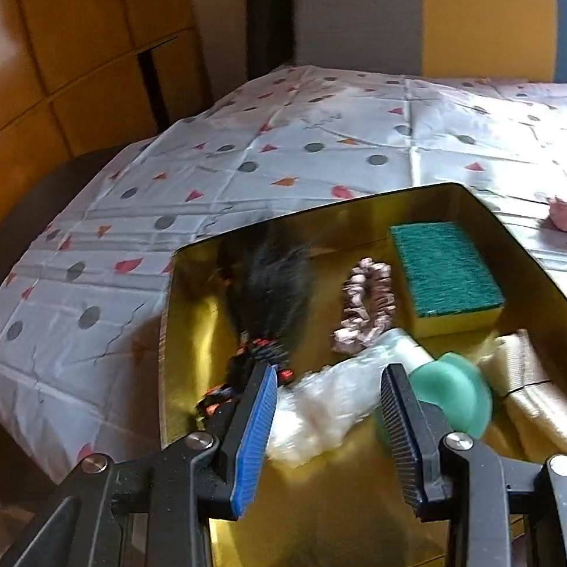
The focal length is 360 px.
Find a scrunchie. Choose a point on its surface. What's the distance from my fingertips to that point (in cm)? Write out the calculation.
Where the fingertips would meet: at (327, 370), depth ≈ 13.1 cm
Scrunchie: at (366, 305), depth ≈ 27.1 cm
Ahead = object depth − fingertip depth = 27.1 − 13.1 = 14.0 cm
Right of the fingertips ≈ 2.9 cm
Down from the fingertips ≈ -1.3 cm
Straight-line distance = √(ahead² + right² + down²) = √(14.0² + 2.9² + (-1.3)²) = 14.4 cm
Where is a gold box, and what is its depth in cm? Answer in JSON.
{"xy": [327, 516], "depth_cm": 18.1}
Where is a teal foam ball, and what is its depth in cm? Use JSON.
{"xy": [455, 398], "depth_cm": 19.5}
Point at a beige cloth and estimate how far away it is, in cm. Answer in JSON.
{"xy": [539, 395], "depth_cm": 19.2}
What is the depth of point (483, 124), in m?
0.533
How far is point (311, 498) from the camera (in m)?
0.190
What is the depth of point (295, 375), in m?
0.251
